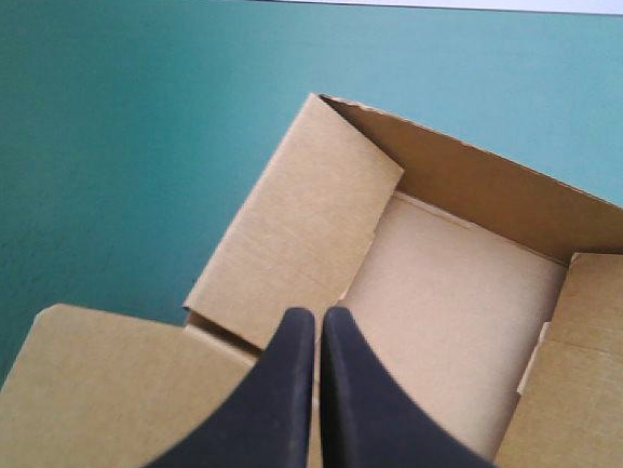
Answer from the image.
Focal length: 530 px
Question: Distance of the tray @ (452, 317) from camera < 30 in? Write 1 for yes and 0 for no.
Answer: 1

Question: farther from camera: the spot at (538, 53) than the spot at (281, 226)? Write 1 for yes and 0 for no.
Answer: 1

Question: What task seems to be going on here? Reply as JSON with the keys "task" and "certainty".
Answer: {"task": "working with an open cardboard box, perhaps closing its flaps or putting something in it", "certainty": "low"}

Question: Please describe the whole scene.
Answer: A brown cardboard box with its flaps open sits on a blue-green surface, and nothing can be seen in the visible part of its inside. Two dark gripper fingers, close together, reach up from the bottom edge of the photo.

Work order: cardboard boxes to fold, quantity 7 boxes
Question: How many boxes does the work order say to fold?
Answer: The work order says to fold 7 boxes.

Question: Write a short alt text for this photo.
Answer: An open, empty-looking cardboard box on a teal surface, seen from above past two dark gripper fingers.

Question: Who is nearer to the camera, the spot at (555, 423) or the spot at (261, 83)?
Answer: The spot at (555, 423)

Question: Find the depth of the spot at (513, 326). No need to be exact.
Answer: About 17 in

